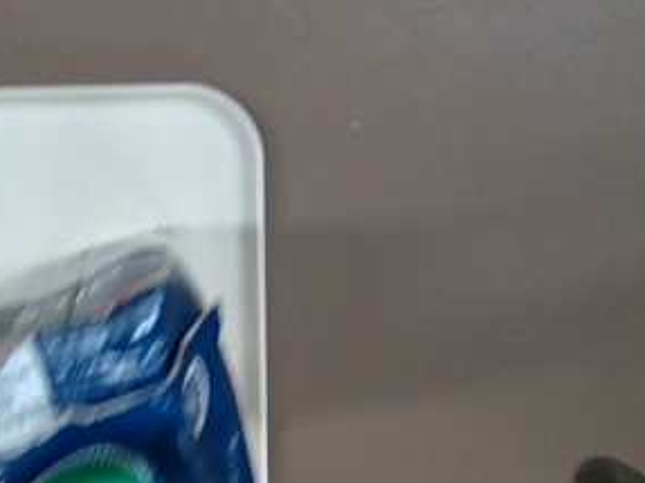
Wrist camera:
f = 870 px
[request] Please compare the surface at <300, 84> and the surface at <115, 351> and say which is nearer to the camera.
[reply] surface at <115, 351>
[request] What's the depth to the surface at <473, 403>? Give it in centimeters.
[reply] 42.1
[request] So how far away from us is the surface at <583, 430> in this picture? Give it in centimeters.
[reply] 43.5
[request] Say the depth of the surface at <542, 477>. Give it in centimeters.
[reply] 43.4
